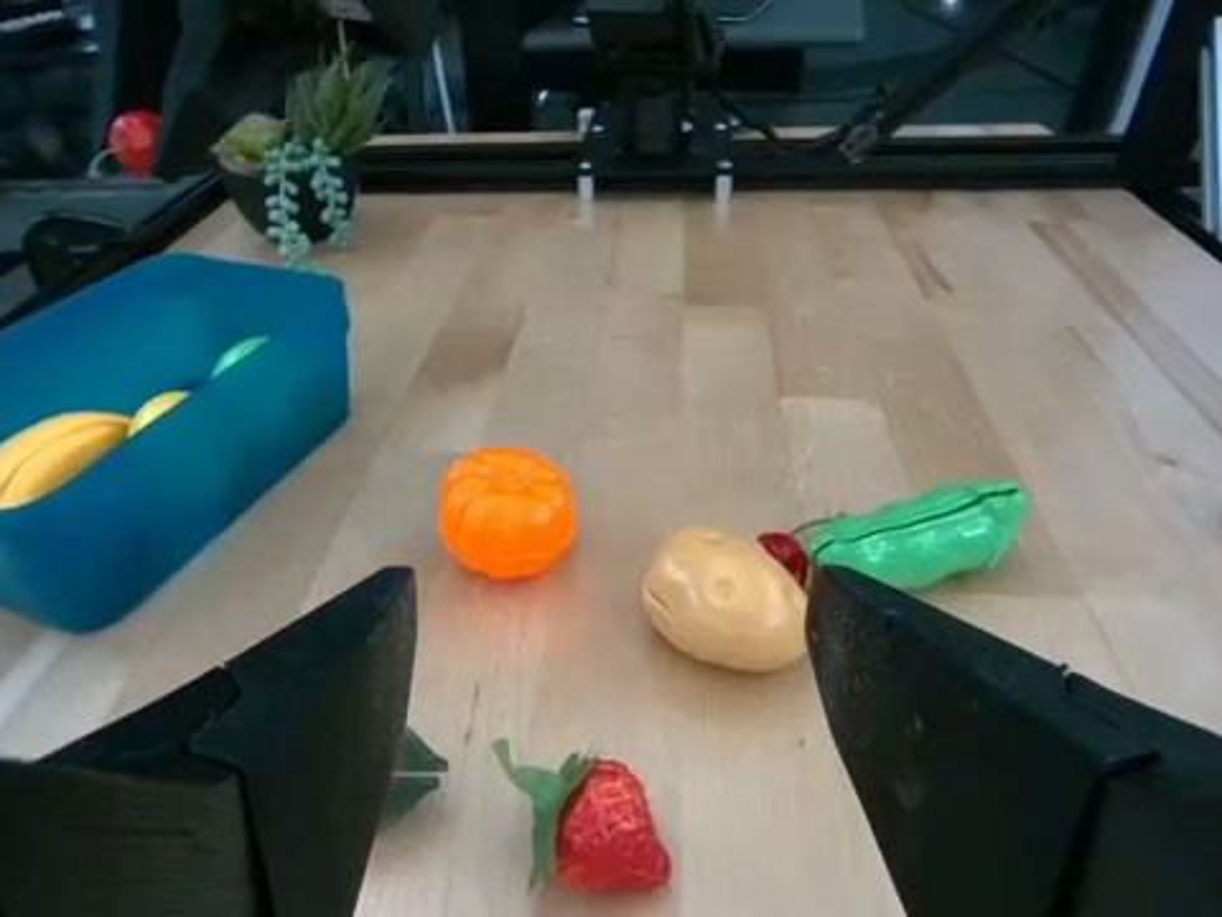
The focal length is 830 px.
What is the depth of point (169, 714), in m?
0.068
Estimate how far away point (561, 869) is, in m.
0.206
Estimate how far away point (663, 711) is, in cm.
26.0
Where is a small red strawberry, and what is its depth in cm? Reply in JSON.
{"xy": [607, 854], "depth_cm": 20.5}
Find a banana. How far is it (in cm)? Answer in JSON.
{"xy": [62, 444], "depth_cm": 35.0}
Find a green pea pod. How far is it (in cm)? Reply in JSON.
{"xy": [933, 536], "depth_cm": 28.1}
